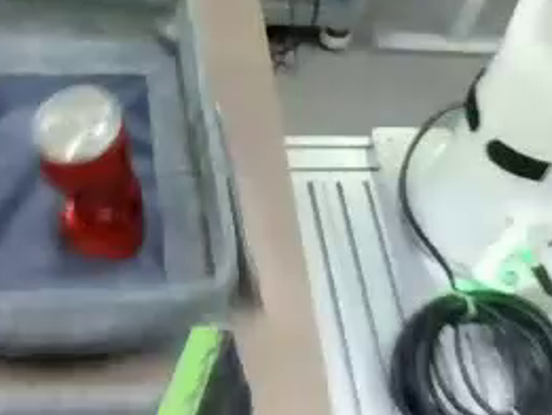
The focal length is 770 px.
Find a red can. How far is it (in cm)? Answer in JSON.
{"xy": [79, 121], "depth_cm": 41.3}
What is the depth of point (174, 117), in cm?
57.5
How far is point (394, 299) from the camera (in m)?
0.691
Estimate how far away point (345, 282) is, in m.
0.697
